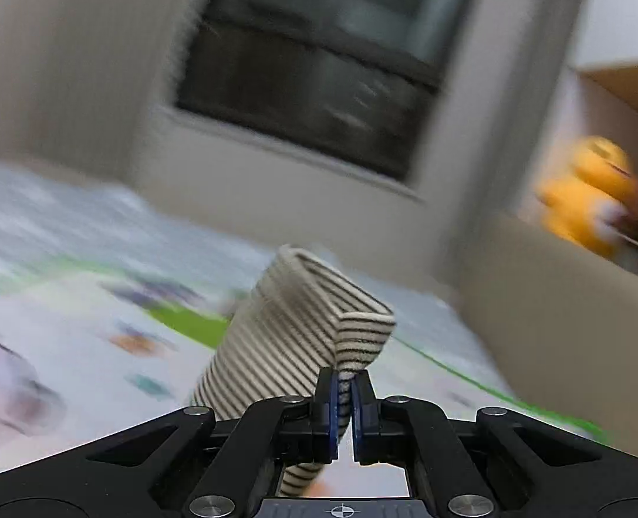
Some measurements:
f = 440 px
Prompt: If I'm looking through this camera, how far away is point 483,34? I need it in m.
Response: 1.86 metres

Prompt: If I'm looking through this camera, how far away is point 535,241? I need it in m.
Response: 1.12 metres

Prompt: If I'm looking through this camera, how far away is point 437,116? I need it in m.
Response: 2.01 metres

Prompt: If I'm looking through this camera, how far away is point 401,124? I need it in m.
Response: 2.13 metres

